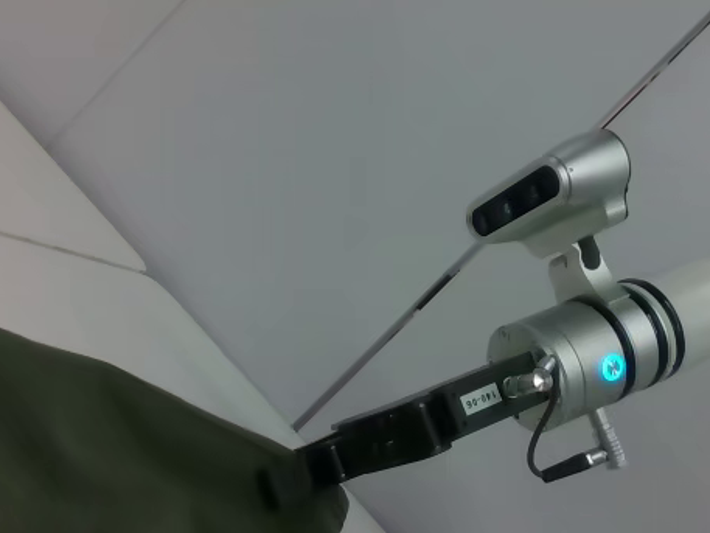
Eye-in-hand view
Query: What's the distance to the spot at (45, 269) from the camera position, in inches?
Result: 25.0 inches.
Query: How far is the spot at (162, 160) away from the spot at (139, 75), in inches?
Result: 3.3 inches.
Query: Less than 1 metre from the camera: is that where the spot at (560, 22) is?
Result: Yes.
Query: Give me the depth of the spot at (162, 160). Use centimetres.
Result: 86.6 centimetres.
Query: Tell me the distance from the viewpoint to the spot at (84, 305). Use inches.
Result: 25.1 inches.
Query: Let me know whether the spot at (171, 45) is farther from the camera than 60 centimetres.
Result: Yes.
